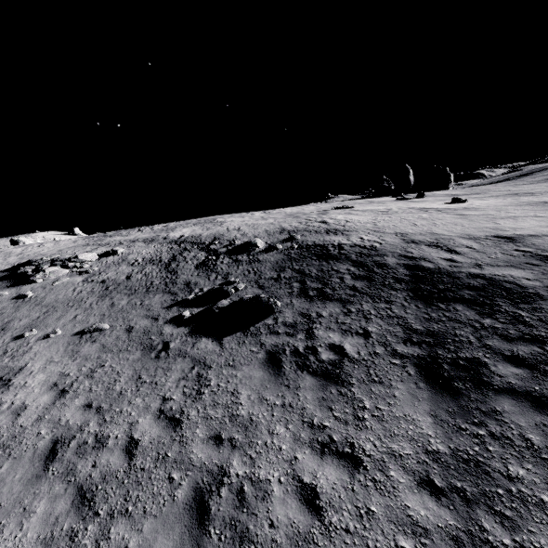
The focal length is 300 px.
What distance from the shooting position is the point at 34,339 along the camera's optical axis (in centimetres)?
1169

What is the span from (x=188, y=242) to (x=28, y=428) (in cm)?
1704

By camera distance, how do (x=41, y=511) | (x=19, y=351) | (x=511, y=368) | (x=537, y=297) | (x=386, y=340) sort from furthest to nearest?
(x=19, y=351)
(x=537, y=297)
(x=386, y=340)
(x=511, y=368)
(x=41, y=511)

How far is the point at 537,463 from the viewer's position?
5.04m

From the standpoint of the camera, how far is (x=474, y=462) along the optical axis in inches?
207

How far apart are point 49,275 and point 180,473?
1724cm

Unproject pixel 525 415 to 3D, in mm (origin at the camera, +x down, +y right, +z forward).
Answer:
(2739, 4856, 5916)

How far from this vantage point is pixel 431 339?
8599 millimetres

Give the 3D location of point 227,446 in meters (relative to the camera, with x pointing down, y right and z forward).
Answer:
(3.67, -1.01, 6.33)

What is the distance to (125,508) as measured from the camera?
5416 mm

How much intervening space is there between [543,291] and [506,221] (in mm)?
10789

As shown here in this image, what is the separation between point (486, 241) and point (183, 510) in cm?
1684

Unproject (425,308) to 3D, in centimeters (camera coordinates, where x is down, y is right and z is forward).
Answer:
(116, 508, 1014)

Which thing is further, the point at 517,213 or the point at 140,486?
the point at 517,213

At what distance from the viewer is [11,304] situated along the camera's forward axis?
14.9m

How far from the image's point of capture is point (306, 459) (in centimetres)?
579

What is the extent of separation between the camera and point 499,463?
5166mm

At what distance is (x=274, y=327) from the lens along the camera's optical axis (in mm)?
10510

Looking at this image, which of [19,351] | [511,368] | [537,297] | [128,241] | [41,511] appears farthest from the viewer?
[128,241]

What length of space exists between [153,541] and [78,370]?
672cm

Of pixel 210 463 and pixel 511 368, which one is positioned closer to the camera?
pixel 210 463

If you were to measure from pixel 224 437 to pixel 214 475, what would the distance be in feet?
2.81

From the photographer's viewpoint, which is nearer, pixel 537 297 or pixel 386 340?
pixel 386 340
